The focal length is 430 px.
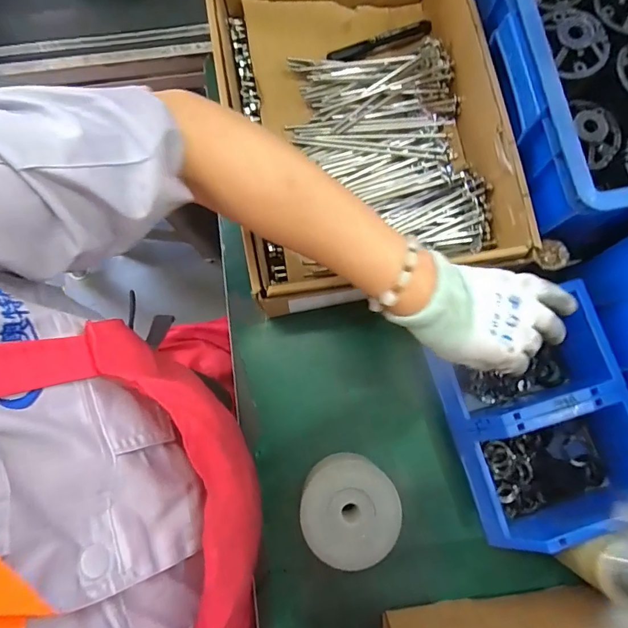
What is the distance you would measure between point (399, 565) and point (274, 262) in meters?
0.333

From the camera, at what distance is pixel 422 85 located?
18.84 inches

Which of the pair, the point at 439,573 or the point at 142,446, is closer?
the point at 142,446

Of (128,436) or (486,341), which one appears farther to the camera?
(486,341)

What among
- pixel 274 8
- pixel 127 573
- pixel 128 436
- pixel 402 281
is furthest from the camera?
pixel 274 8

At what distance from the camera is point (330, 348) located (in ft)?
1.562

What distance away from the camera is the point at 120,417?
242 millimetres

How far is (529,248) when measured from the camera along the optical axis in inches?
15.36

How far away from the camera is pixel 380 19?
20.60 inches

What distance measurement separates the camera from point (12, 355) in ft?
0.657

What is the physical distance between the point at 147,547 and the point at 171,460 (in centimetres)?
4.6

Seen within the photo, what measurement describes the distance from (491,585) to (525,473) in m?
0.111

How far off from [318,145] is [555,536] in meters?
0.428

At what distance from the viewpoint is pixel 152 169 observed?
0.257 meters

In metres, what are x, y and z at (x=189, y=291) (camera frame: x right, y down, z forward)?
(-0.355, -0.065, 1.254)

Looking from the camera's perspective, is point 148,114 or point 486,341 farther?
point 486,341

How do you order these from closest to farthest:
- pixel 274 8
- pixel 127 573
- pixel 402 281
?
pixel 127 573 → pixel 402 281 → pixel 274 8

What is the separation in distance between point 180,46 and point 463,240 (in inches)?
16.41

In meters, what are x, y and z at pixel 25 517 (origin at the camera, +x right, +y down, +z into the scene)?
(-0.120, 0.085, 0.185)

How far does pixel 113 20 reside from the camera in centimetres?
54.9

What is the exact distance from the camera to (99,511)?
8.65 inches

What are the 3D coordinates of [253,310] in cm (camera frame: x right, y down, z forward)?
(-6.7, -0.4, 48.3)
